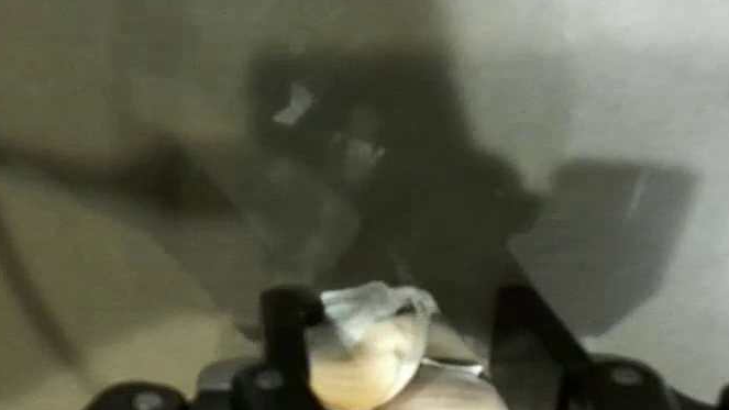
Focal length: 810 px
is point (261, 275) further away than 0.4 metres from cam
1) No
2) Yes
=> 1
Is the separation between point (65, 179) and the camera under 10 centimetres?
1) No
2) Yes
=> 1
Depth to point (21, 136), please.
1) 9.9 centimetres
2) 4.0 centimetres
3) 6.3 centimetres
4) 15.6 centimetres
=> 4
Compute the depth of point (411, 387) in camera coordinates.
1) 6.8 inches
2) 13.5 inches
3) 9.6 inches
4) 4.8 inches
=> 1
